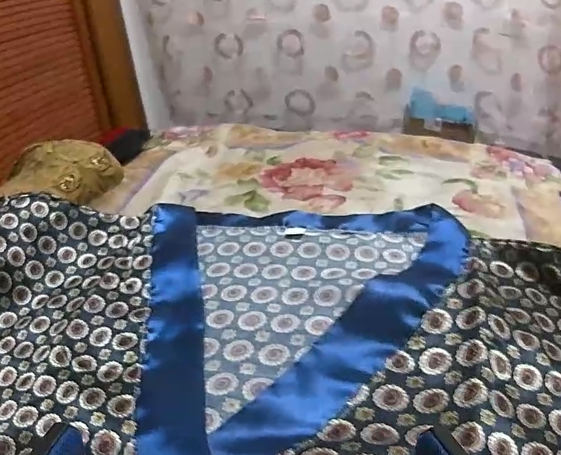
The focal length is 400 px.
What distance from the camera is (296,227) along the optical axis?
0.992ft

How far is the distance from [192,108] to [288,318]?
2.151 meters

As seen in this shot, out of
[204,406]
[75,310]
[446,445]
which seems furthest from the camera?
[75,310]

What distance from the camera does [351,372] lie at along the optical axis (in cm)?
18.4

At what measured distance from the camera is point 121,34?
6.260 ft

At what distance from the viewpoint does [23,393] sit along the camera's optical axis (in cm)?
18.7

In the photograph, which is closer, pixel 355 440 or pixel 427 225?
pixel 355 440

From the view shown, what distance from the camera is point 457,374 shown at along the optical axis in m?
0.171

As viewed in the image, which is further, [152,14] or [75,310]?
[152,14]

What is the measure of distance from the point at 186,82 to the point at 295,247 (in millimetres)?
2074

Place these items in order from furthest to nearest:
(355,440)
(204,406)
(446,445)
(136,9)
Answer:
(136,9)
(204,406)
(355,440)
(446,445)

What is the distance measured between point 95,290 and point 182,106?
2.108 m

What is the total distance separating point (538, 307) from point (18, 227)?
1.242ft

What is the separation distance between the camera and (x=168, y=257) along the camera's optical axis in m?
0.281

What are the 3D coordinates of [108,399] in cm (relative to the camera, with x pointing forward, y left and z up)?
(18.2, 8.9, -8.7)

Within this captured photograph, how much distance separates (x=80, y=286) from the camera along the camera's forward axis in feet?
0.903

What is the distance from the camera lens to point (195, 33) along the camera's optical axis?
1.945m

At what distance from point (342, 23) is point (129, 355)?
1.912 metres

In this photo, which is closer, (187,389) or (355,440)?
(355,440)

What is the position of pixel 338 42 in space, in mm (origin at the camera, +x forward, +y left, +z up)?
(1805, -285, 906)

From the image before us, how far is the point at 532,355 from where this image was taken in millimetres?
175

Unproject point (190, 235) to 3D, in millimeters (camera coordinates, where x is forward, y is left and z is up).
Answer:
(302, 67, -5)

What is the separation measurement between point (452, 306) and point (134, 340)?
0.184 metres
